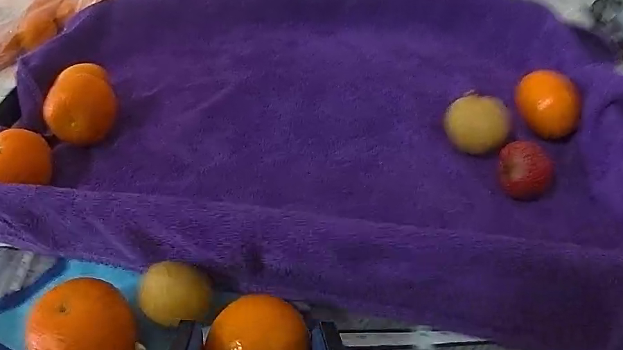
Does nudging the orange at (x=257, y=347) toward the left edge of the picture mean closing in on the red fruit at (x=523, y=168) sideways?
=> no
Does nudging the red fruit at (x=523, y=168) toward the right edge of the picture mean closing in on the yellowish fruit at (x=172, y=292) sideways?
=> no
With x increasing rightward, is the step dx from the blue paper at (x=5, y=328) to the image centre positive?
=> yes
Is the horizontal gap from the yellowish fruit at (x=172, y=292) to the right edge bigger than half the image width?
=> yes
